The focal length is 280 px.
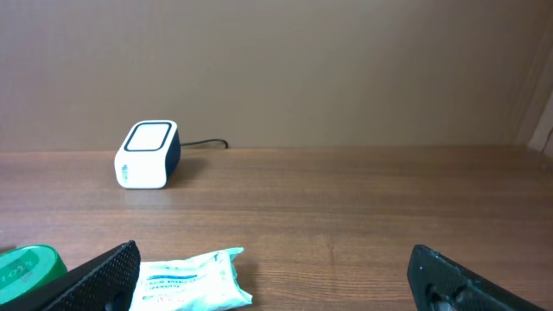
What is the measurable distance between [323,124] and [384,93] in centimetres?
13.9

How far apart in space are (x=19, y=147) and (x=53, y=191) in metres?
0.278

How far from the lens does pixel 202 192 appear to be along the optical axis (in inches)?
18.81

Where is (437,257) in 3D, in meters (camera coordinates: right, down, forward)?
(0.047, 0.030, 0.080)

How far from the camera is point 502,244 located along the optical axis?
348 mm

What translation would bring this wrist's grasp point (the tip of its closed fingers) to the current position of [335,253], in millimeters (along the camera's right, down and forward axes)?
(76, 87, 248)

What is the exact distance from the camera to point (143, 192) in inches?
18.99

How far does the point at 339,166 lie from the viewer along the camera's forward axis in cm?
55.1

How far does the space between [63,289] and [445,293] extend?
95 millimetres

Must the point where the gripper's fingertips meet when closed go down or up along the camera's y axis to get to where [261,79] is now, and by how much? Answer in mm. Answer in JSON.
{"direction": "up", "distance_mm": 187}

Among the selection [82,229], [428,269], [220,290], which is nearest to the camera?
[428,269]

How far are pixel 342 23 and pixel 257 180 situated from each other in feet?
1.093

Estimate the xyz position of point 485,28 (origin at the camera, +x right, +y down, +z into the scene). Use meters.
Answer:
(0.395, -0.235, 0.520)

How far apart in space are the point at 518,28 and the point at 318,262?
57.2cm

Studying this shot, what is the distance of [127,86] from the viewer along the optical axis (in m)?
0.585

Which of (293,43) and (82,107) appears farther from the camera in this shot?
(82,107)

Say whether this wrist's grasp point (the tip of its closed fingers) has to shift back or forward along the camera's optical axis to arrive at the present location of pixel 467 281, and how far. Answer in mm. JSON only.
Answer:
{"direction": "back", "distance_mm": 27}

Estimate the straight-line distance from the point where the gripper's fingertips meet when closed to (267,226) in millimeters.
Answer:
304

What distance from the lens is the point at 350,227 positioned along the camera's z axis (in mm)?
385

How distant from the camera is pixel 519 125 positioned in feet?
1.972

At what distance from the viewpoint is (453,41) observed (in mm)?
530

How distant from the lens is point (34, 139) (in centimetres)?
64.4

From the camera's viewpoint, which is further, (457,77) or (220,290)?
(457,77)

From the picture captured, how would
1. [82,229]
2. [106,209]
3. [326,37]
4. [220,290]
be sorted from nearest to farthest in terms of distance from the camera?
[220,290] → [82,229] → [106,209] → [326,37]

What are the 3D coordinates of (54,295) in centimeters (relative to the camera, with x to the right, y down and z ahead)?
(-4.7, 3.1, 6.0)

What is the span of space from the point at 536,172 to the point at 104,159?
2.803 feet

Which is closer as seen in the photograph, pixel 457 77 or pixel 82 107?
pixel 457 77
